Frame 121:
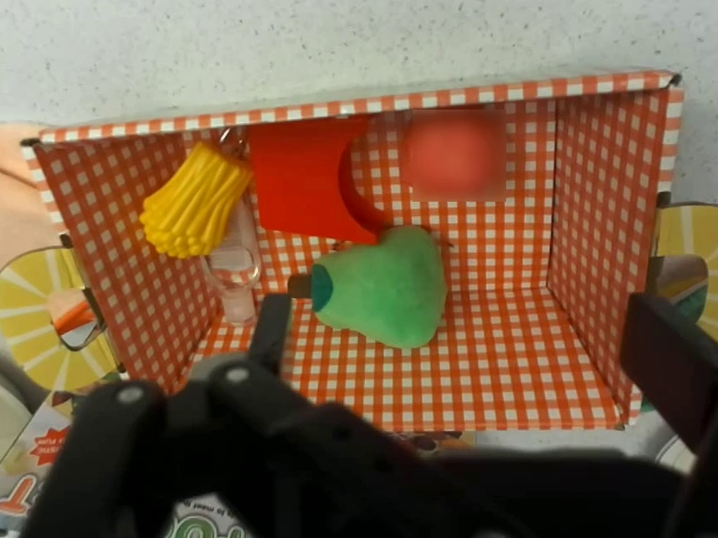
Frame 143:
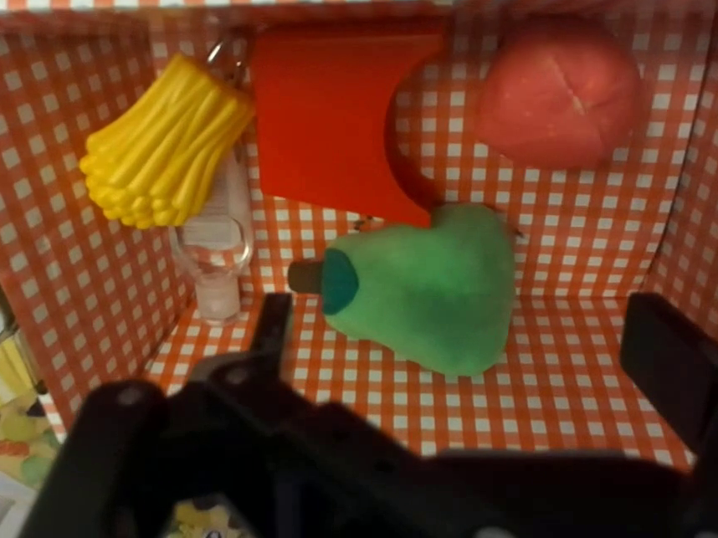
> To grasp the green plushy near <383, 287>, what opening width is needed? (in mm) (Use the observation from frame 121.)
55 mm.
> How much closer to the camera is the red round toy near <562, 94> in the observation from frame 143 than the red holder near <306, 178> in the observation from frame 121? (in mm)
136 mm.
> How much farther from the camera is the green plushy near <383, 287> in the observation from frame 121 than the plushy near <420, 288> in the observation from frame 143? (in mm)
101 mm.
